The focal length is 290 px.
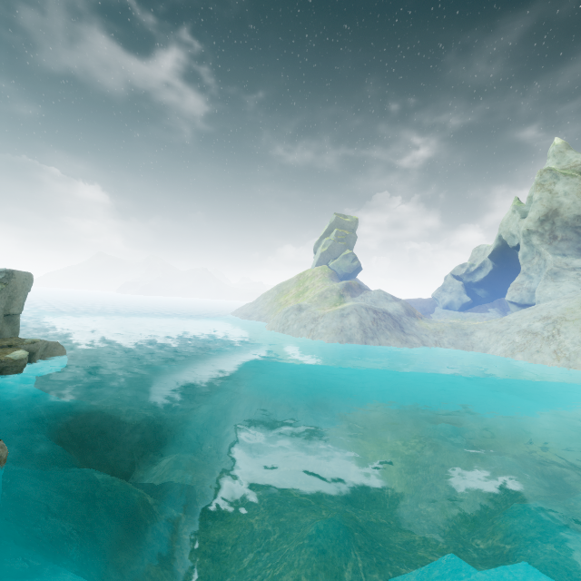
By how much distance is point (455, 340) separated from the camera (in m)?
35.5

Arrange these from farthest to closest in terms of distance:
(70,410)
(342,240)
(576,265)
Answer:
1. (342,240)
2. (576,265)
3. (70,410)

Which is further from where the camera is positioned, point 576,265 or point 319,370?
point 576,265

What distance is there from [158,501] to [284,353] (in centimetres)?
2178

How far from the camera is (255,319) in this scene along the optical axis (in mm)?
57406

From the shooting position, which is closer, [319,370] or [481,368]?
[319,370]

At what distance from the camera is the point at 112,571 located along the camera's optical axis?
9.04 meters

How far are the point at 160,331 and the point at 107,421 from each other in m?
39.8

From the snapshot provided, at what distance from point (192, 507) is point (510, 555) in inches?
548

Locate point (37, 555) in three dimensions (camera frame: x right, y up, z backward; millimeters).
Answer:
(-5793, -6063, -6656)

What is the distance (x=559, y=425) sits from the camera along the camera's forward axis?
20422mm

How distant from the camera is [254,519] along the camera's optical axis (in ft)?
46.1

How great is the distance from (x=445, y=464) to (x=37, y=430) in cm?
2331

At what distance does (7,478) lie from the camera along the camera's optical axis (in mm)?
9625

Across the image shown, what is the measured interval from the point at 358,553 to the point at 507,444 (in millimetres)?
16345

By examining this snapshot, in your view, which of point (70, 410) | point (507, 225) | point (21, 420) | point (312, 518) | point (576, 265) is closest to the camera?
point (312, 518)

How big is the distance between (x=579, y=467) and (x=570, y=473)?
85 centimetres

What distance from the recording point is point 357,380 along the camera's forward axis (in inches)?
1083

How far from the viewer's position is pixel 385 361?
98.7 feet

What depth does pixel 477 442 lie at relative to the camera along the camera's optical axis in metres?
20.3

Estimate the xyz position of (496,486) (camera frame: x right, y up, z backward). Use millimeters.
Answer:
(11491, -10933, -16234)

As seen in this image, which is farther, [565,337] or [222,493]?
[565,337]

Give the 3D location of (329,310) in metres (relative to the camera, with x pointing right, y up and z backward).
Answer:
(5.23, -2.65, -39.41)
